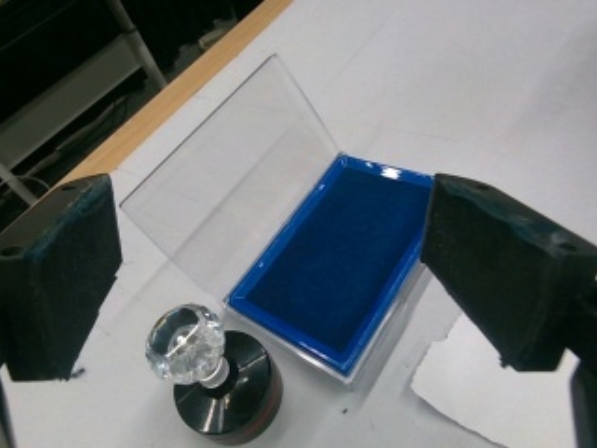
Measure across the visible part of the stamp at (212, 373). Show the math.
Real span ≈ 5.0 cm
Endpoints: (177, 409), (250, 336)
Apparent span = √((250 - 177)² + (409 - 336)²) = 103 px
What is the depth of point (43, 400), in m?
0.26
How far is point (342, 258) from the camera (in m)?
0.23
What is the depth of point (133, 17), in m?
1.75
